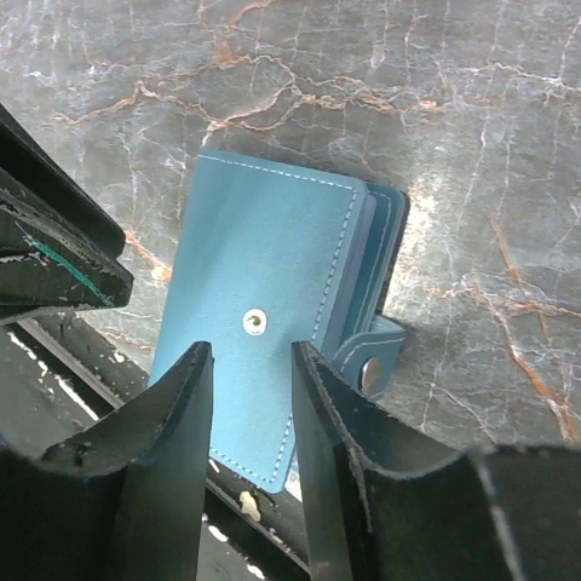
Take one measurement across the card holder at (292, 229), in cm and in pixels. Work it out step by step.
Real size ≈ 10.3 cm
Edge pixels: (250, 480), (316, 171)
Size in the image = sqrt((316 - 250)^2 + (480 - 171)^2) = 316 px
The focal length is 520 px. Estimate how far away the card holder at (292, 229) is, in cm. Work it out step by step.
Depth = focal length * real size / size in the image = 520 * 10.3 / 316 = 16.9 cm
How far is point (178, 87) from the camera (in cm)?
21.9
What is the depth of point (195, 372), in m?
0.116
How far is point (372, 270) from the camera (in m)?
0.164
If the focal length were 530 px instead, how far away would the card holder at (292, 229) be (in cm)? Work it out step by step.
Depth = focal length * real size / size in the image = 530 * 10.3 / 316 = 17.3 cm
